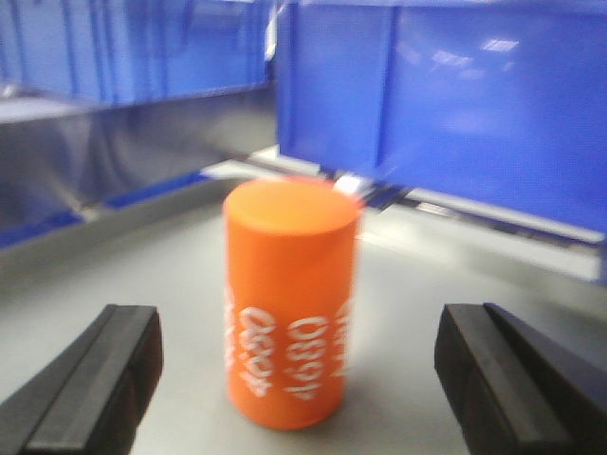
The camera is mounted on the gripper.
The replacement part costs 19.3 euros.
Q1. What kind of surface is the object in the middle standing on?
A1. A smooth grey surface

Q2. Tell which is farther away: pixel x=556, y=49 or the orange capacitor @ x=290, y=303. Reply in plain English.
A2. The farther one is pixel x=556, y=49.

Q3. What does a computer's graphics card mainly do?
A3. It produces the images that are shown on the screen.

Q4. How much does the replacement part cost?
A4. 19.3 euros

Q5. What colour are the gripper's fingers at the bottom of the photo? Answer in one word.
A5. Black

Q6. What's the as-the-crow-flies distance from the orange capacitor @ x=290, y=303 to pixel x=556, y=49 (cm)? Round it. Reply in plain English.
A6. About 29 cm apart.

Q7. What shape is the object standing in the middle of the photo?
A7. It is an upright cylinder with a rounded top edge.

